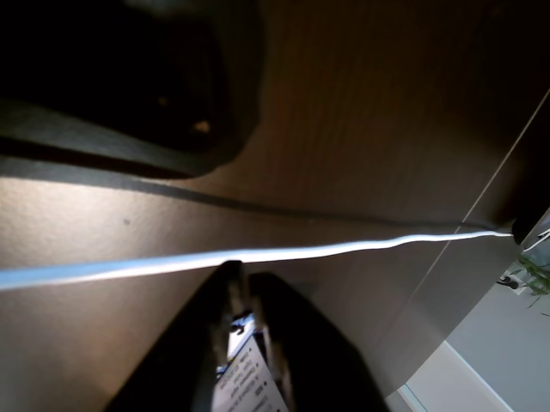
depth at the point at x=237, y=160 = 93 millimetres
